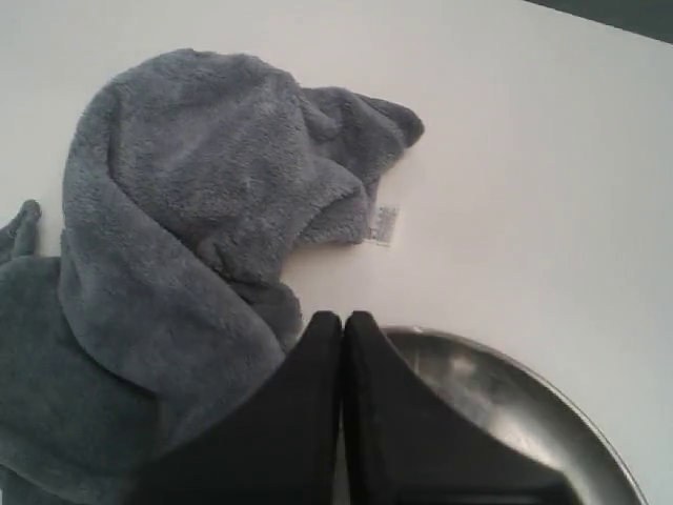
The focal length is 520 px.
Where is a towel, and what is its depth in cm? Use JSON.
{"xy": [180, 230], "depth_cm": 28.9}
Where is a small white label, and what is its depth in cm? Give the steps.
Pixel: (383, 224)
Edge pixels: (377, 243), (388, 206)
Apparent span = sqrt((388 - 377)^2 + (243 - 206)^2) = 39 px
Real span ≈ 2.7 cm
Depth = focal length * real span / apparent span = 520 * 2.7 / 39 = 36.0 cm
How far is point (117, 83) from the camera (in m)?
0.31
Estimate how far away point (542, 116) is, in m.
0.36
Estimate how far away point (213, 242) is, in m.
0.29
